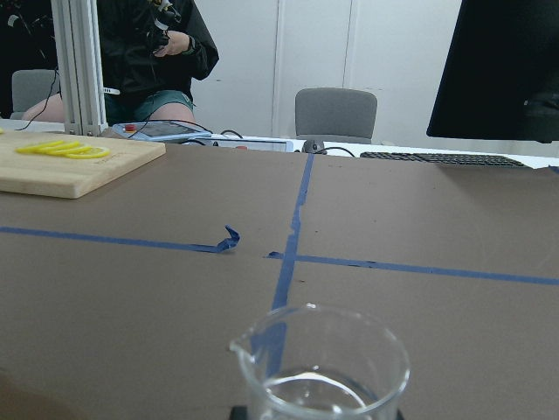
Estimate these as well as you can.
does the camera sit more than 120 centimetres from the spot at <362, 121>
yep
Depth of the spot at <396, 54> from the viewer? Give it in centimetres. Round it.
241 centimetres
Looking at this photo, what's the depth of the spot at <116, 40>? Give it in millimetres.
1509 millimetres
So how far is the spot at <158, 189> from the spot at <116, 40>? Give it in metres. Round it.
1.28 metres
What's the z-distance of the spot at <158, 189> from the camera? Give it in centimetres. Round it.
48 centimetres
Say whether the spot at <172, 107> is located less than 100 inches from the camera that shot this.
yep
